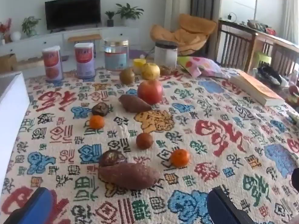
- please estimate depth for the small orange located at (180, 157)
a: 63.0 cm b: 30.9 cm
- b
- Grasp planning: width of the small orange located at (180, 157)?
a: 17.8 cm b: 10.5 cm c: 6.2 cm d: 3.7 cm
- d
